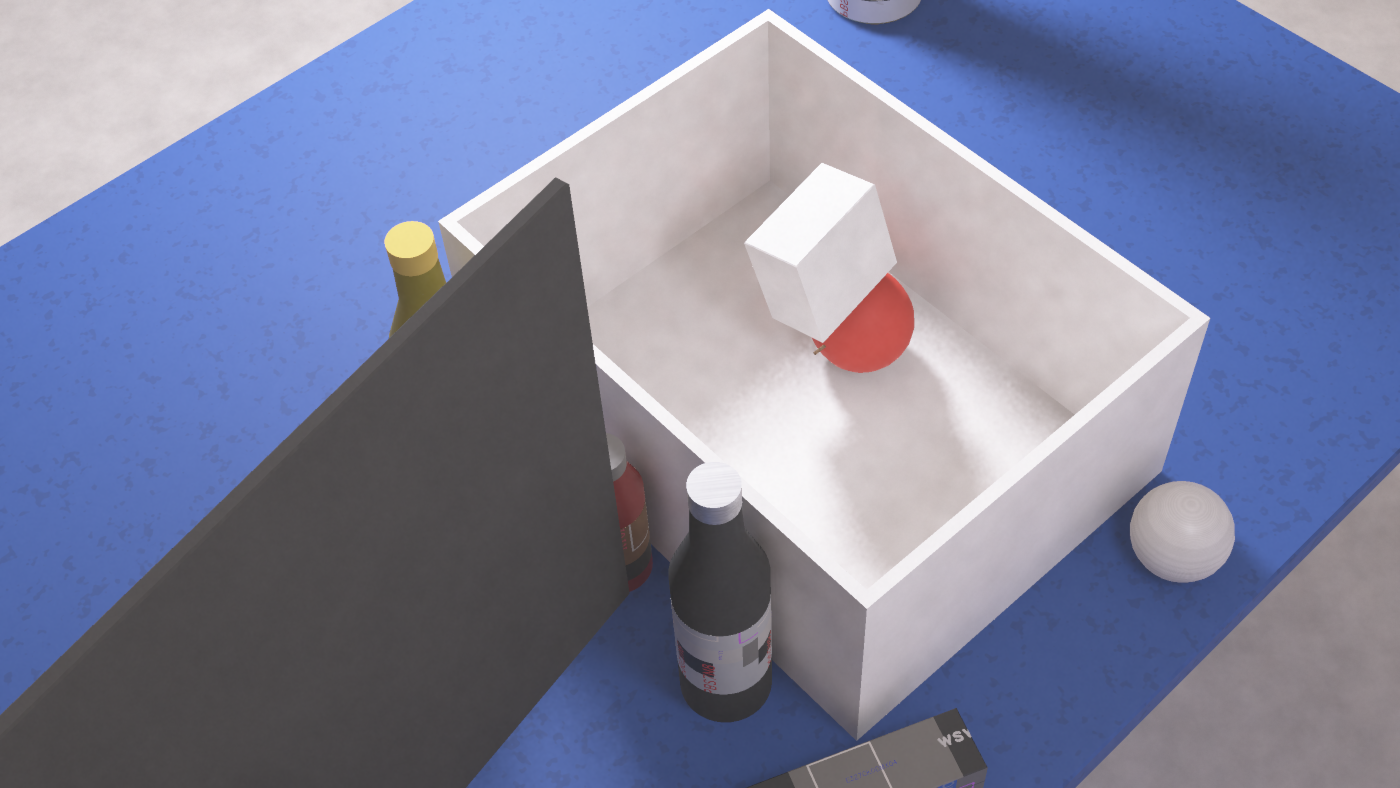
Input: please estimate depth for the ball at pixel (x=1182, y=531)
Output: Maybe 109.0 cm.
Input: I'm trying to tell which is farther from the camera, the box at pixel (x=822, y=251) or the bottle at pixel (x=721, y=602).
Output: The box.
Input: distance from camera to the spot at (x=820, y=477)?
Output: That's 119.5 cm.
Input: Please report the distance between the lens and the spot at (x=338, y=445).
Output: 70.9 cm from the camera.
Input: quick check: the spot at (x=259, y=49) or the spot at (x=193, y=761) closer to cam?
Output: The spot at (x=193, y=761), it seems.
